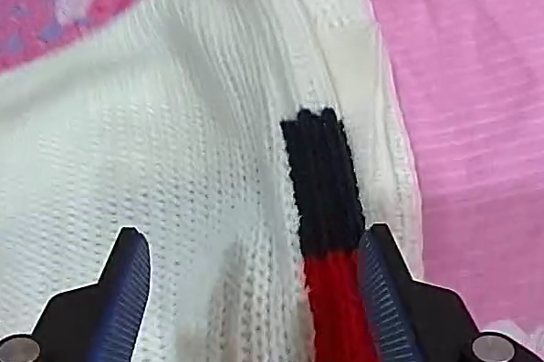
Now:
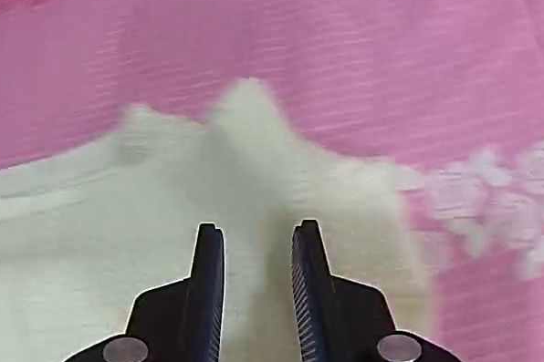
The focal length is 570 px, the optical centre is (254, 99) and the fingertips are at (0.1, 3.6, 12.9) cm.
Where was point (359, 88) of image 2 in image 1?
[453, 212]
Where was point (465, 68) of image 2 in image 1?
out of view
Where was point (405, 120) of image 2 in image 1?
[508, 262]
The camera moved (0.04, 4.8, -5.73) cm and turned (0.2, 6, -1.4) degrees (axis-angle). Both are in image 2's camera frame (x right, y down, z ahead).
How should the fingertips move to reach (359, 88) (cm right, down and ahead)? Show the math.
Same point in image 1: (453, 212)
Lens distortion: large, but it has little effect on this depth
With the camera's turn undone = (453, 212) rotated by (-0.2, -6, 1.4) degrees = (386, 215)
Parallax in y = 215 - 88 = 127 px
Pixels from centre = 215 - 99 = 116 px
Depth = (focal length * move down - pixels from centre * move ahead) / parallax = (570 * 4.8 - 116 * (-5.73)) / 127 = (2736 - (-664.68)) / 127 = 3400.68 / 127 = 26.8 cm
Right of the camera = (x - centre x) * depth / focal length = (359 - 254) * 26.8 / 570 = 4.9 cm
Down from the camera = (y - centre y) * depth / focal length = (88 - 99) * 26.8 / 570 = -0.5 cm
From the fingertips = (right, down, depth) - fingertips = (4.9, -0.5, 26.8) - (0.1, 3.6, 12.9) = (4.8, -4.1, 13.9) cm
If I closed now, would that point be between the fingertips? no
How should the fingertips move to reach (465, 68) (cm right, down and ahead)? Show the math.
Same point in image 1: out of view, so can't triangulate
Estimated depth ~ 24.6 cm
Right of the camera ~ 9.6 cm
Down from the camera ~ -1.4 cm
From the fingertips = (right, down, depth) - fingertips = (9.6, -1.4, 24.6) - (0.1, 3.6, 12.9) = (9.5, -5.0, 11.7) cm
If I closed now, would that point be between the fingertips? no
